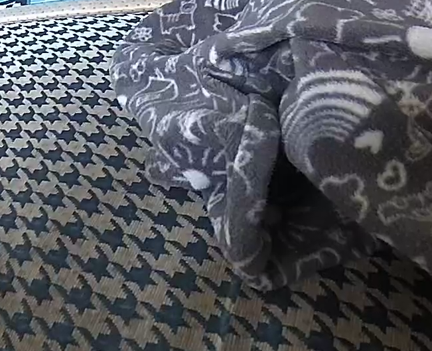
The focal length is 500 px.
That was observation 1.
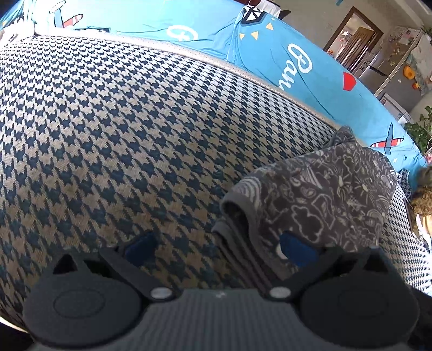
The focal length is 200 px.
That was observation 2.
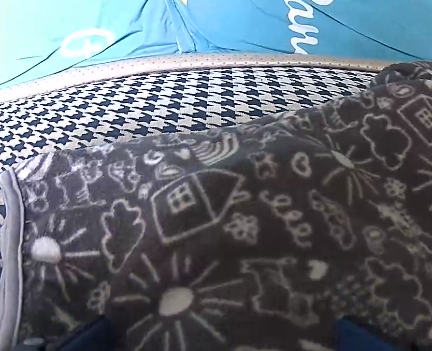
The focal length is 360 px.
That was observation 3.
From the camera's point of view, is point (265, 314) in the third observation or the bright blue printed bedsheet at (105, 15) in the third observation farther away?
the bright blue printed bedsheet at (105, 15) in the third observation

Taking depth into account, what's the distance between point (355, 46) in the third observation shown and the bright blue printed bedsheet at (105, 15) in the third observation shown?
about 0.325 metres

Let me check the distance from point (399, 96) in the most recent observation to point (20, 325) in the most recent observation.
about 0.267 metres

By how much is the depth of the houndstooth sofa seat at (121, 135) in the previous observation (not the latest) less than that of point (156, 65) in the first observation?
0.118 metres

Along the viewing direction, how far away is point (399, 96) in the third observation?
about 0.233 metres

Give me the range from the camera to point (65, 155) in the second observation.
about 0.155 metres

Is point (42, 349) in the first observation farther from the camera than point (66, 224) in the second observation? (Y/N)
Y

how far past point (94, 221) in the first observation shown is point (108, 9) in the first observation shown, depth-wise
about 0.260 metres

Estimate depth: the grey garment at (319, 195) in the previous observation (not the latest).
about 0.219 metres

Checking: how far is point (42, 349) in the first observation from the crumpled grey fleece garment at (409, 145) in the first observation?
about 0.181 metres

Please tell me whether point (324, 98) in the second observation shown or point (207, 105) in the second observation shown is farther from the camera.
point (324, 98) in the second observation shown

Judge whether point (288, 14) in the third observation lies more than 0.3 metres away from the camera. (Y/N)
Y

